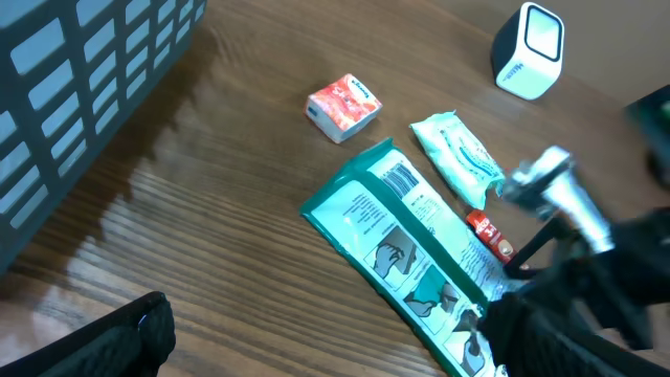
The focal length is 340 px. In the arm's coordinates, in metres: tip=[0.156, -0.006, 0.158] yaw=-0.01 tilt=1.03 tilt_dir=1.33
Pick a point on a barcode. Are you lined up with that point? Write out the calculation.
Barcode: at (399, 178)
Going straight down, the gripper lands at: (242, 354)
Offset right in the picture ≈ 0.130 m
Offset up in the picture ≈ 0.167 m
Picture right, in the arm's axes = (cos(yaw), sin(yaw)) = (cos(-0.01), sin(-0.01)) = (1.000, -0.010)
Picture up, in the arm's axes = (-sin(yaw), cos(yaw)) = (0.010, 1.000)
Move = offset right × picture right + offset up × picture up = 0.130 × (1.000, -0.010) + 0.167 × (0.010, 1.000) = (0.132, 0.166) m
Goal = tip + move = (0.156, -0.006) + (0.132, 0.166) = (0.288, 0.160) m
Length of the move = √(0.132² + 0.166²) = 0.212 m
Lined up (within 0.02 m)? 0.212 ≥ 0.02, so no
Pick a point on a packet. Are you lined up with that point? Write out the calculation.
Packet: at (468, 168)
Going straight down, the gripper lands at: (242, 354)
Offset right in the picture ≈ 0.220 m
Offset up in the picture ≈ 0.199 m
Picture right, in the arm's axes = (cos(yaw), sin(yaw)) = (cos(-0.01), sin(-0.01)) = (1.000, -0.010)
Picture up, in the arm's axes = (-sin(yaw), cos(yaw)) = (0.010, 1.000)
Move = offset right × picture right + offset up × picture up = 0.220 × (1.000, -0.010) + 0.199 × (0.010, 1.000) = (0.222, 0.197) m
Goal = tip + move = (0.156, -0.006) + (0.222, 0.197) = (0.378, 0.191) m
Length of the move = √(0.222² + 0.197²) = 0.297 m
Lined up (within 0.02 m)? 0.297 ≥ 0.02, so no
